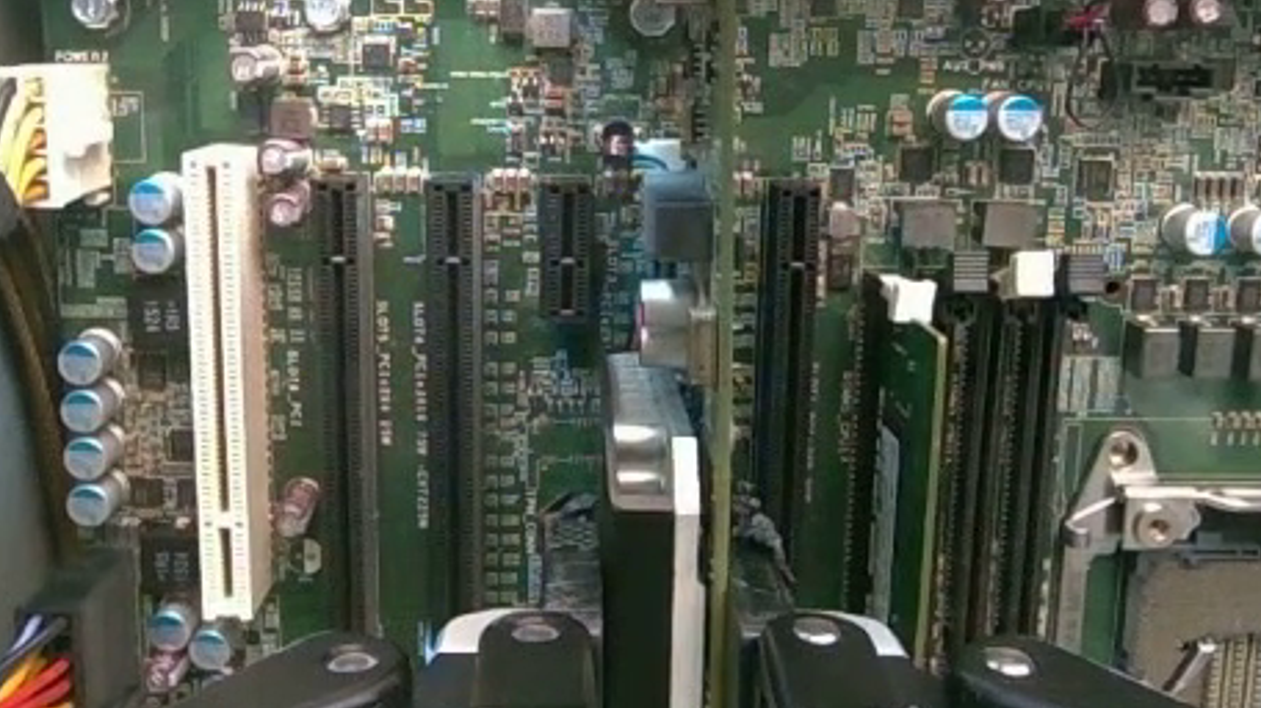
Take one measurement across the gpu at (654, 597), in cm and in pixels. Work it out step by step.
True size ≈ 1.2 cm
Opposite edges: (604, 597), (703, 597)
Size in pixels = 703 − 604 = 99 px
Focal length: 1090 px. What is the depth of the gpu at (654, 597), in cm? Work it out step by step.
Distance = focal length × true size / size in pixels = 1090 × 1.2 / 99 = 13.2 cm
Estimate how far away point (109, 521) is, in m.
0.204
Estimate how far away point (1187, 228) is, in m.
0.196
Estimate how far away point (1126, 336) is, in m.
0.206
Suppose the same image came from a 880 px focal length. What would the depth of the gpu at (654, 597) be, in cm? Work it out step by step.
Distance = focal length × true size / size in pixels = 880 × 1.2 / 99 = 10.7 cm
